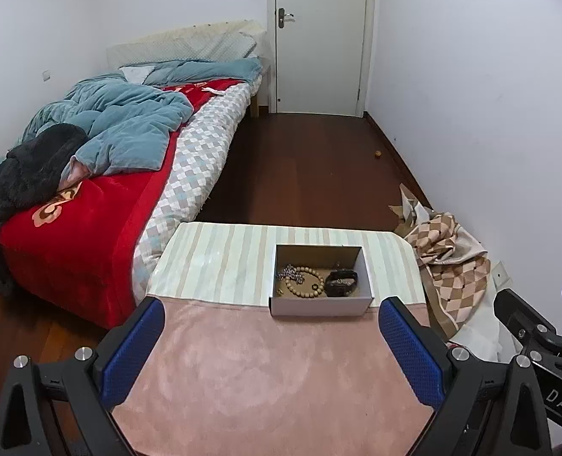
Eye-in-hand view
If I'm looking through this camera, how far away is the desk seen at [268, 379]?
381 mm.
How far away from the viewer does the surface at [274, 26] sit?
1745 mm.
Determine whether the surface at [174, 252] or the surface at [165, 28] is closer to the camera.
The surface at [174, 252].
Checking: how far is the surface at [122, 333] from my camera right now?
76 mm.
